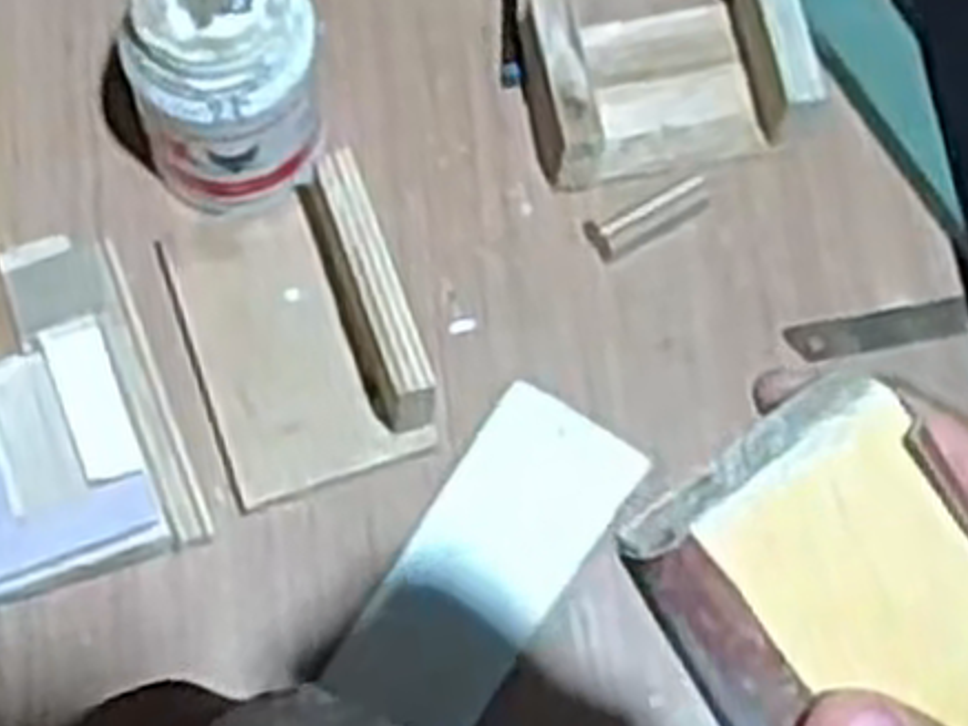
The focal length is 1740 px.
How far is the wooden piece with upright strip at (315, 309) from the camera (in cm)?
73.8
